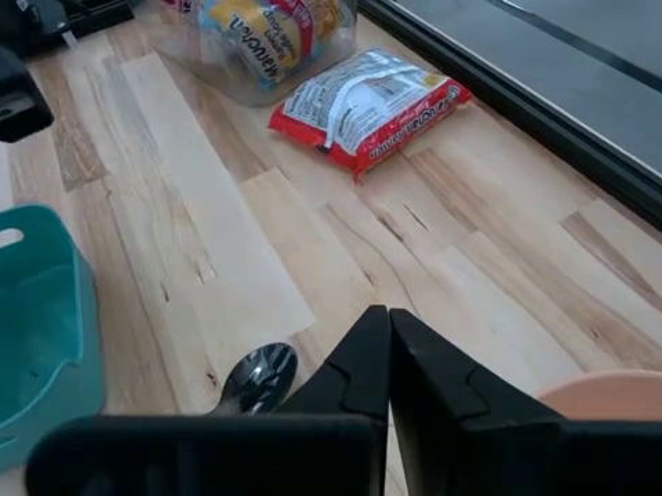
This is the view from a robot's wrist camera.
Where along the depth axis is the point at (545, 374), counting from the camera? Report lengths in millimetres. around 247 mm
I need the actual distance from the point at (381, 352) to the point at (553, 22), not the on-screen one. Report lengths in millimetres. around 2490 mm
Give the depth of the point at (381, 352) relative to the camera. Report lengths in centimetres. around 7.8 cm
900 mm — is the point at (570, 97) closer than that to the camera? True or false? false
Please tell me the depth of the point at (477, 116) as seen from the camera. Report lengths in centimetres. around 38.5 cm
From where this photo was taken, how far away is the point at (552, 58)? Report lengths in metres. around 1.892 m
